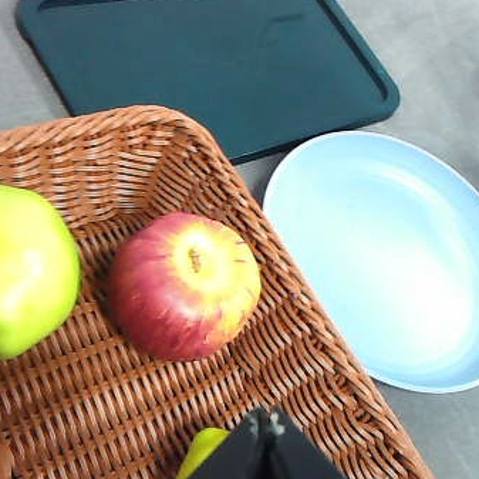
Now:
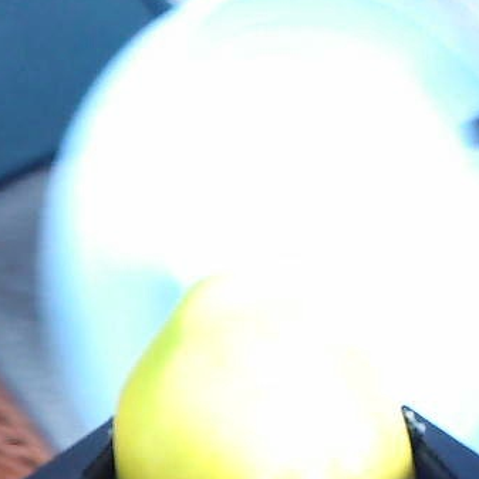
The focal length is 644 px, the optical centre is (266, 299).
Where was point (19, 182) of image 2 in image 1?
[274, 154]
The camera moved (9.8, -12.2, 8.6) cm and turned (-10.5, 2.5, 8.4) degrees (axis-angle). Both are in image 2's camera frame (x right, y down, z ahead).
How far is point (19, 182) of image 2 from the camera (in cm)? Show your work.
In image 1: (274, 154)
Lens distortion: small
With the camera's turn undone = (274, 154) rotated by (10.5, -2.5, -8.4) degrees = (214, 26)
Shift in x = 214 - 19 = 195 px
Pixels from centre = 214 - 266 = -52 px
Depth = (focal length · move right - pixels from centre · move ahead) / shift = (644 · 9.8 - (-52) · 8.6) / 195 = (6311.2 - (-447.2)) / 195 = 6758.4 / 195 = 34.7 cm
